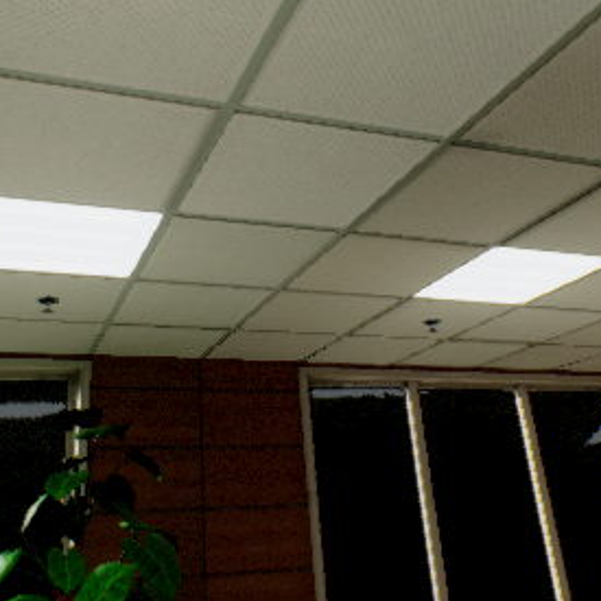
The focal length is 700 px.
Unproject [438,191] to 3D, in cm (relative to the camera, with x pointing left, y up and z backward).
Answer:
(-67, 56, -351)

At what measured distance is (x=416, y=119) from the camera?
2.85 meters

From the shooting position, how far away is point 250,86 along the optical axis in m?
2.52

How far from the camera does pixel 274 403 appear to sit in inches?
263

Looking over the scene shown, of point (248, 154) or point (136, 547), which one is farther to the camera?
point (136, 547)

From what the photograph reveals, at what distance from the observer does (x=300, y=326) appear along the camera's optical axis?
5709mm

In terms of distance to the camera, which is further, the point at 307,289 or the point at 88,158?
the point at 307,289

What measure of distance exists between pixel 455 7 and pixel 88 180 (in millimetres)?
1762

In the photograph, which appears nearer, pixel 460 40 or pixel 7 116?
pixel 460 40

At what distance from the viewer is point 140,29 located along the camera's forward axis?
7.09ft

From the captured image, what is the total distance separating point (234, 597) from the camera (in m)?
6.03

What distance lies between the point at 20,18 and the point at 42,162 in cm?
93

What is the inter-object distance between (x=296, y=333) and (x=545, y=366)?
3.33 m

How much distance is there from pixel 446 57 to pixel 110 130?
133cm

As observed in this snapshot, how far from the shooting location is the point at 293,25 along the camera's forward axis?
222 cm

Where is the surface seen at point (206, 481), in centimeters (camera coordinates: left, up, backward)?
(84, -153, -620)

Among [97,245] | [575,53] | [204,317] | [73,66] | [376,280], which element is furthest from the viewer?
[204,317]

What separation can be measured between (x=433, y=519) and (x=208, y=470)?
2.32 metres

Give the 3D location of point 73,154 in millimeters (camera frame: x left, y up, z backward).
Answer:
(976, 632, -2864)

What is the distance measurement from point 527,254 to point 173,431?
3378 millimetres

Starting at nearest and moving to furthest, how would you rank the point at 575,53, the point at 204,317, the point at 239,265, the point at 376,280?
1. the point at 575,53
2. the point at 239,265
3. the point at 376,280
4. the point at 204,317

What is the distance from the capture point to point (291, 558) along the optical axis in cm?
632

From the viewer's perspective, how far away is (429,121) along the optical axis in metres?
2.87
